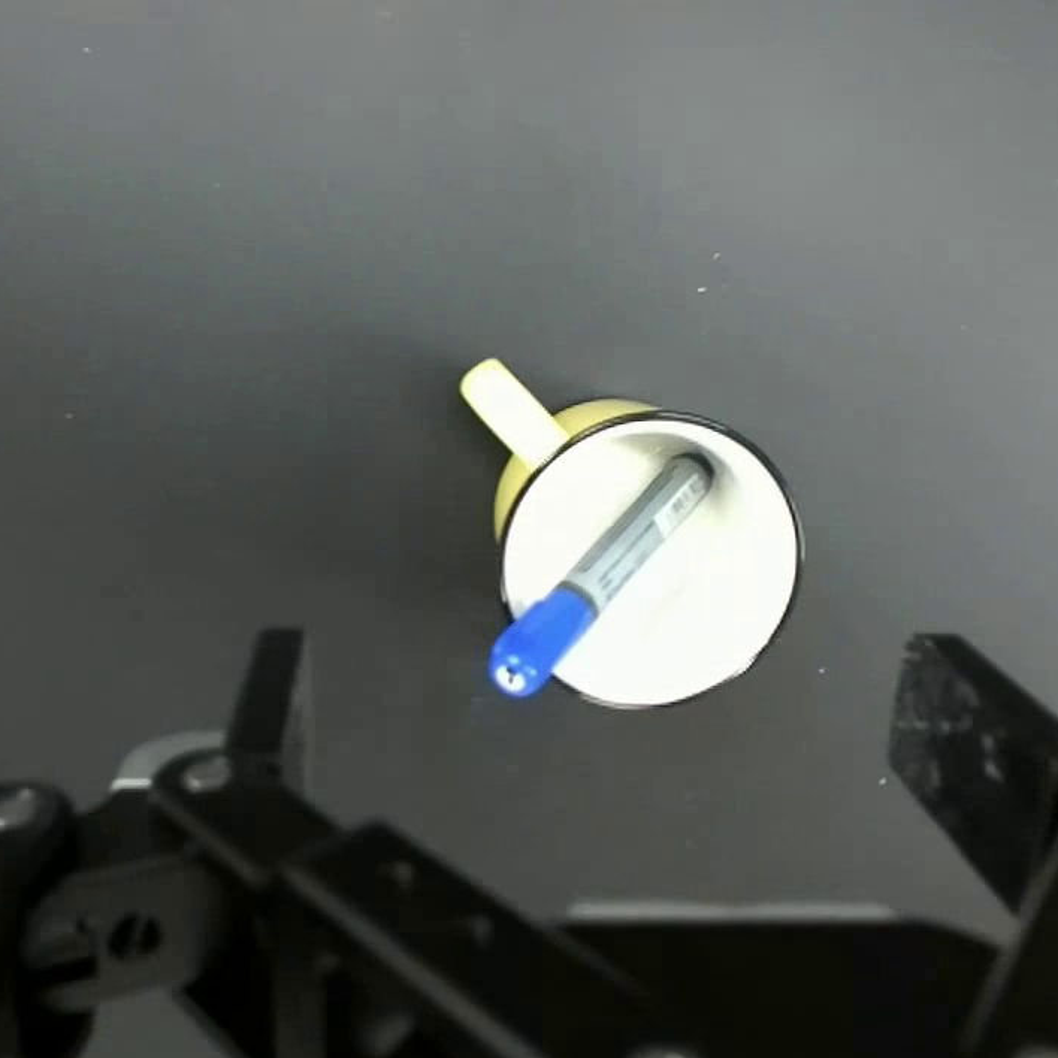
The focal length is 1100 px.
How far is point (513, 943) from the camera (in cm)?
8.4
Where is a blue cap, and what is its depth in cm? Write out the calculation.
Location: (555, 622)
Endpoints: (499, 688), (576, 591)
Size in pixels = sqrt((576 - 499)^2 + (688 - 591)^2) = 124 px
Physical size ≈ 4.1 cm
Depth = focal length * physical size / size in pixels = 1100 * 4.1 / 124 = 36.4 cm
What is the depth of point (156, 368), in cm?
41.7
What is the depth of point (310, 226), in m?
0.403
